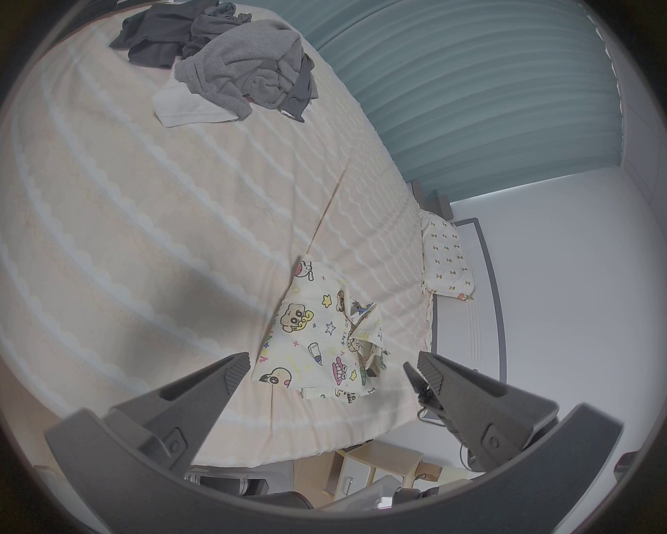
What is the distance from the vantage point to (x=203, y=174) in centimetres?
20.0

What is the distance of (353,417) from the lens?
346mm

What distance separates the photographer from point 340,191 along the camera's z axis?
1.492 feet

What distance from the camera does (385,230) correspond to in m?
0.650

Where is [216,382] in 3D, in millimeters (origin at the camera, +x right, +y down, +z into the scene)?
(-51, 50, 61)

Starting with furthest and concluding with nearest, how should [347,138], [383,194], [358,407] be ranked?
1. [383,194]
2. [347,138]
3. [358,407]

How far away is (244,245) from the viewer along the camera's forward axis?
241 millimetres

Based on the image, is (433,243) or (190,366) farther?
(433,243)

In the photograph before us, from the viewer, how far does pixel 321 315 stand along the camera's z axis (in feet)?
0.893

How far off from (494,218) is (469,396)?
177.4 cm

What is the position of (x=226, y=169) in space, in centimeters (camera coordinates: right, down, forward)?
(-16.2, -14.8, 22.8)

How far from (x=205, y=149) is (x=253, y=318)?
0.847 ft

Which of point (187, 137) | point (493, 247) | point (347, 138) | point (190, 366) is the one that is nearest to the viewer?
point (190, 366)

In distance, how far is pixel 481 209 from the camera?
1286 millimetres

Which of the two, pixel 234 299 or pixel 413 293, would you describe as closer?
pixel 234 299

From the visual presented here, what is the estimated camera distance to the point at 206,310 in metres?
0.187

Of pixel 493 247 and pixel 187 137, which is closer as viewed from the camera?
pixel 187 137

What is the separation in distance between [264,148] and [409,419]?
106.7 cm

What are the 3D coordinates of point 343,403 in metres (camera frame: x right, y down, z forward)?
(0.022, 0.294, 0.331)

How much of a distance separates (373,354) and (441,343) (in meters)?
0.947

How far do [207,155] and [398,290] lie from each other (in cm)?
67.1

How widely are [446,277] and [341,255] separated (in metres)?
0.904

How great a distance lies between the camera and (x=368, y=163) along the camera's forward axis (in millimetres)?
670
